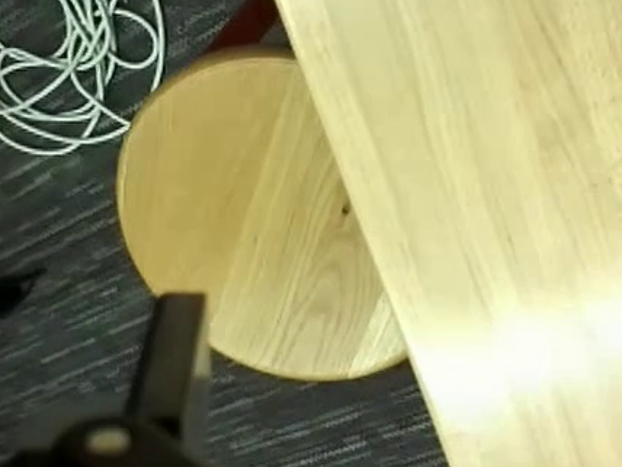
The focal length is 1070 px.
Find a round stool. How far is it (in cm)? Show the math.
Pixel: (239, 223)
Opposite edges: (181, 74), (297, 378)
Apparent span = sqrt((297 - 181)^2 + (378 - 74)^2) = 325 px
Physical span ≈ 31.5 cm
Distance from the camera = focal length * physical span / apparent span = 1070 * 31.5 / 325 = 103.7 cm
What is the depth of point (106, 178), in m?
1.83
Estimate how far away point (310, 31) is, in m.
0.52
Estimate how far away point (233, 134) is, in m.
0.93
